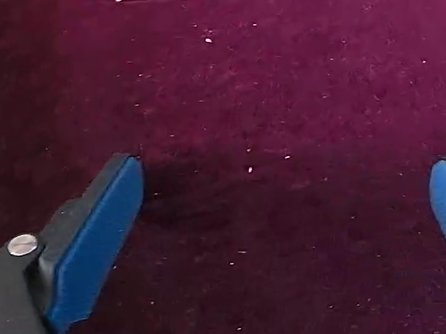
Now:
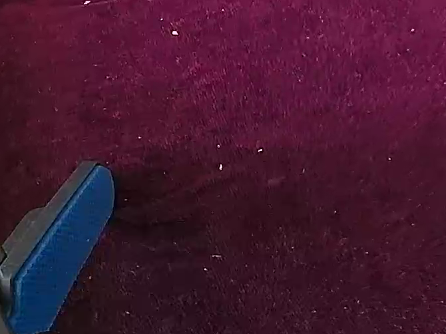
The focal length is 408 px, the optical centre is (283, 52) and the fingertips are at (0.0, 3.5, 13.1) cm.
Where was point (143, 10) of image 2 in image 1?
[177, 15]
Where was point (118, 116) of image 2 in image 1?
[150, 113]
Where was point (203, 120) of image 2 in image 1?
[234, 124]
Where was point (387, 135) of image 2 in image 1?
[399, 153]
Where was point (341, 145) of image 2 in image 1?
[359, 158]
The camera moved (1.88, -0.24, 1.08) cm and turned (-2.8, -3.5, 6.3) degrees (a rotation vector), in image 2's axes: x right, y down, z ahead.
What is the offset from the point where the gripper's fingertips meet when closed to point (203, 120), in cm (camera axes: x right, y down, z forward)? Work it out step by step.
Same point in image 1: (234, 124)
Lens distortion: small
Corrected for the turn = (234, 124) rotated by (2.8, 3.5, -6.3) degrees = (266, 107)
Shift in x = 266 - 203 = 63 px
Pixels from centre = 266 - 283 = -17 px
Depth = (focal length × move right - pixels from centre × move ahead) / shift = (408 × 1.88 - (-17) × 1.08) / 63 = (767.04 - (-18.36)) / 63 = 785.4 / 63 = 12.5 cm
Right of the camera = (x - centre x) × depth / focal length = (203 - 283) × 12.5 / 408 = -2.5 cm
Down from the camera = (y - centre y) × depth / focal length = (120 - 52) × 12.5 / 408 = 2.1 cm
Offset = (right, down, depth) - fingertips = (-2.5, 2.1, 12.5) - (0.0, 3.5, 13.1) = (-2.5, -1.4, -0.6) cm
Between the fingers? maybe
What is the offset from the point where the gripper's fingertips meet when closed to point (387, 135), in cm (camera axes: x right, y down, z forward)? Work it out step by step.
Same point in image 1: (399, 153)
Lens distortion: small
Corrected for the turn = (399, 153) rotated by (2.8, 3.5, -6.3) degrees = (435, 119)
Shift in x = 435 - 387 = 48 px
Pixels from centre = 435 - 283 = 152 px
Depth = (focal length × move right - pixels from centre × move ahead) / shift = (408 × 1.88 - 152 × 1.08) / 48 = (767.04 - 164.16) / 48 = 602.88 / 48 = 12.6 cm
Right of the camera ≈ 3.3 cm
Down from the camera ≈ 2.7 cm
Offset = (right, down, depth) - fingertips = (3.3, 2.7, 12.6) - (0.0, 3.5, 13.1) = (3.3, -0.8, -0.5) cm
Between the fingers? maybe
